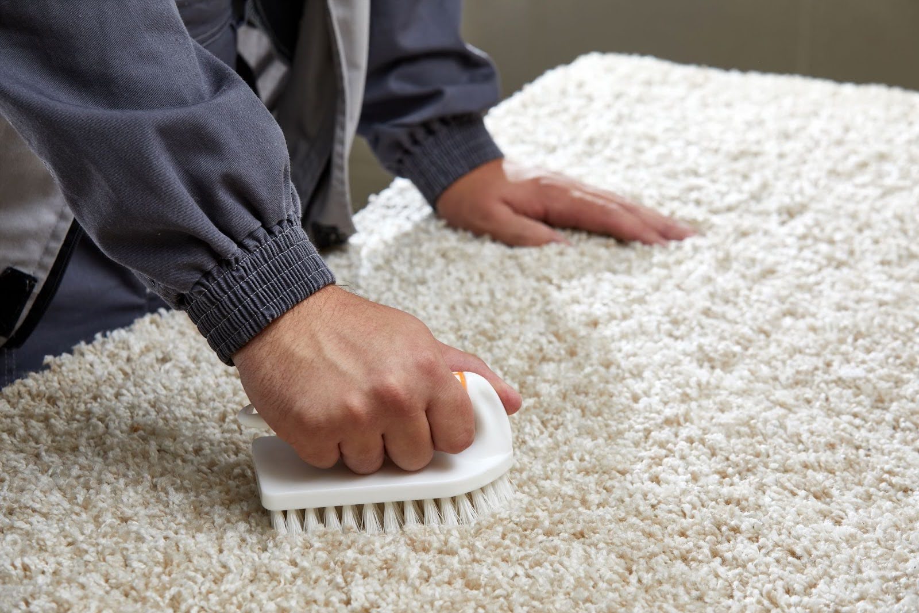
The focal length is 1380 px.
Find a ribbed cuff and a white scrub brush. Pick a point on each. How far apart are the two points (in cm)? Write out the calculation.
Ribbed cuff: at (257, 286), depth ≈ 76.2 cm
White scrub brush: at (390, 483), depth ≈ 77.3 cm
Gap in the image plane ≈ 13.2 cm
Depth gap = 77.3 - 76.2 = 1.1 cm
Straight-line distance = sqrt(gap in the image plane^2 + depth gap^2) = sqrt(13.2^2 + 1.1^2) = 13.2 cm
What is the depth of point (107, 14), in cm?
73.7
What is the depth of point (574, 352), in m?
0.962
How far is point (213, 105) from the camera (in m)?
0.748
